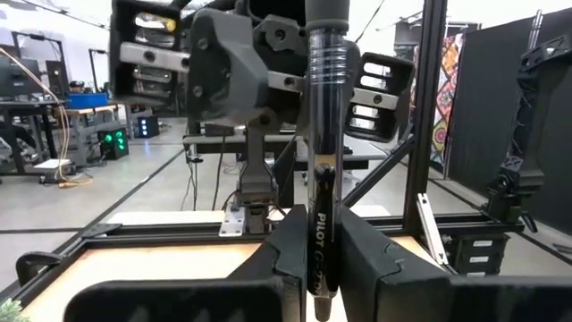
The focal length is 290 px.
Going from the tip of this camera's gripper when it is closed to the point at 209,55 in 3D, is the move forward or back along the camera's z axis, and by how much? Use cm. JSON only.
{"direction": "forward", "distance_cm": 3.7}

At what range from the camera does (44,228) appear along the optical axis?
242.8 cm

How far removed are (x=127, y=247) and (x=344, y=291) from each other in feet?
2.167

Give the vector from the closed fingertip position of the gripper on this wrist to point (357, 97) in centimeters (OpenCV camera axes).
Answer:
(3.7, -6.4, 8.6)

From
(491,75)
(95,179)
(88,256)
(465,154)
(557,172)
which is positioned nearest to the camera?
(88,256)

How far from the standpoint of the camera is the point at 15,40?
13.226ft

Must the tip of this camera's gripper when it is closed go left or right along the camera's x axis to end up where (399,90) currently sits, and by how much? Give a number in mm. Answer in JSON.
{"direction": "right", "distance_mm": 64}

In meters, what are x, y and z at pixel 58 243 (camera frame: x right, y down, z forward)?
(-1.774, 0.617, 2.211)

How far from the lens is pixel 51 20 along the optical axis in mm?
4477

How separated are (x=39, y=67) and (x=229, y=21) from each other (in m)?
5.189

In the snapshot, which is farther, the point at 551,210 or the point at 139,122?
the point at 139,122

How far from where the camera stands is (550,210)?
2.221 metres

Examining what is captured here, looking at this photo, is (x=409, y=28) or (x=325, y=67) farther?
(x=409, y=28)

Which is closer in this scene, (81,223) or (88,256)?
(88,256)

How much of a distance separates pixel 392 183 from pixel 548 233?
135.0cm

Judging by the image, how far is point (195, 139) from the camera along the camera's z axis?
1.098 m

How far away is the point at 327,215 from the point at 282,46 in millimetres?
126

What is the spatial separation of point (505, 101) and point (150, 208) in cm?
348.3

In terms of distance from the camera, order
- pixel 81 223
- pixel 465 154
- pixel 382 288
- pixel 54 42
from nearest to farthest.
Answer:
pixel 382 288 < pixel 81 223 < pixel 465 154 < pixel 54 42

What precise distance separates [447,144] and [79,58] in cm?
568.6

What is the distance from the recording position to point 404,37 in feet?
15.840

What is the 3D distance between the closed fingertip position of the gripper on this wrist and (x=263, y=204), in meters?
0.553

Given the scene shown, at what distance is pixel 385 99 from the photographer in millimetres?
194

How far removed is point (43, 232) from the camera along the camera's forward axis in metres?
2.368

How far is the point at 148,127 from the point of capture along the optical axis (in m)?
5.525

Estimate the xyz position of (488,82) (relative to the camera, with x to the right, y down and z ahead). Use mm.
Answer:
(1973, -798, 2824)

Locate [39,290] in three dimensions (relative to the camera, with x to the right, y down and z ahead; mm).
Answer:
(-419, 213, 484)
